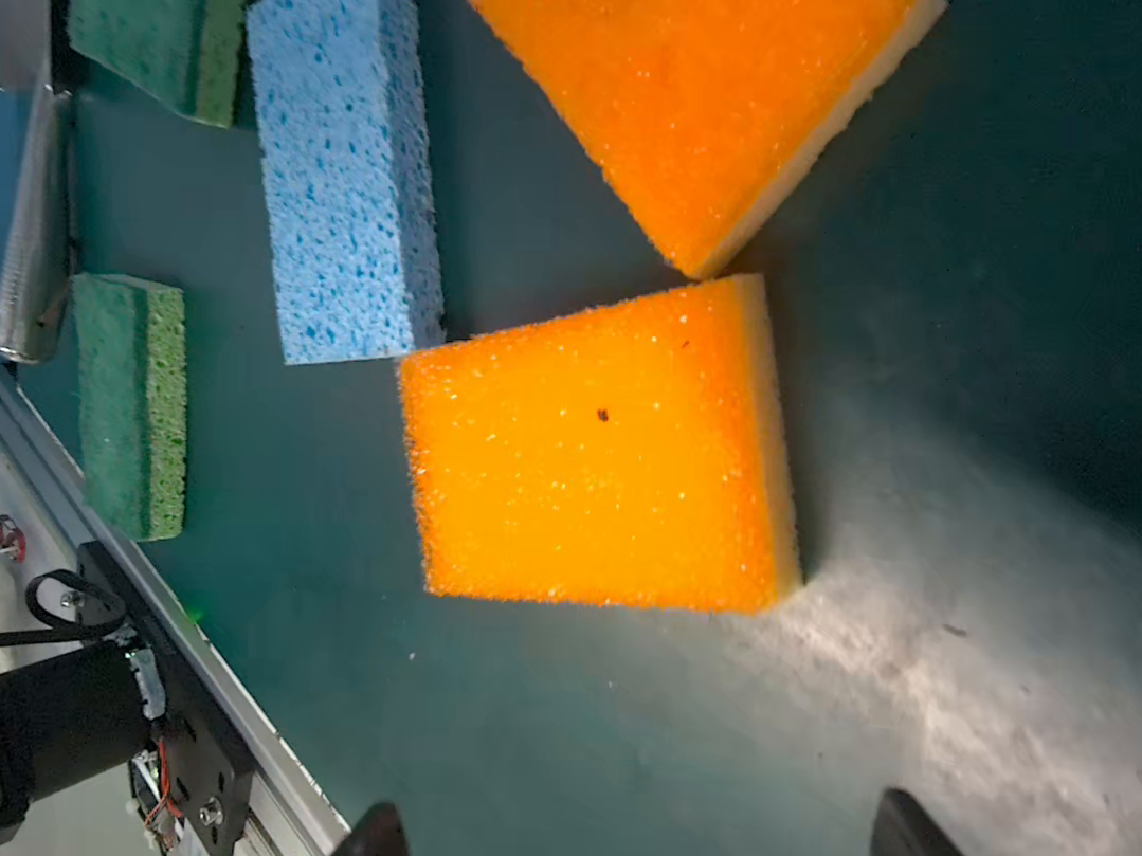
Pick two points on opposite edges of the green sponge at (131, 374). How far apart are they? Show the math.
Actual span ≈ 11.8 cm
Opposite edges: (126, 276), (141, 540)
Apparent span = √((141 - 126)² + (540 - 276)²) = 264 px
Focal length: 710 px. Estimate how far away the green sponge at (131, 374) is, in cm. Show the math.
Depth = focal length · actual span / apparent span = 710 · 11.8 / 264 = 31.7 cm
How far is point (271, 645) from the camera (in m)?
0.329
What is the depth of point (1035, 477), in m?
0.138
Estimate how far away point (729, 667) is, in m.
0.183
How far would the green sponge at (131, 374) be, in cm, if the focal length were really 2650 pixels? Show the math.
Depth = focal length · actual span / apparent span = 2650 · 11.8 / 264 = 118.4 cm
